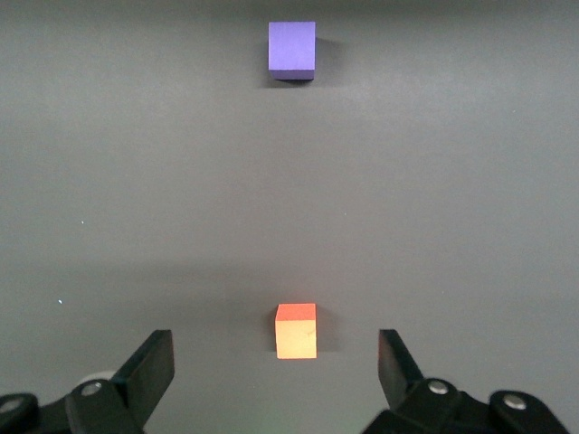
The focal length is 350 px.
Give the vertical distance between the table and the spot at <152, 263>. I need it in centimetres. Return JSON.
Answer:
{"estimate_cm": 0.0}
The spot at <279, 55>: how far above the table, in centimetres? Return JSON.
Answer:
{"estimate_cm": 5.7}
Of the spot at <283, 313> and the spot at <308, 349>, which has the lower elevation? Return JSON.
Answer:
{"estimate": "spot at <283, 313>"}
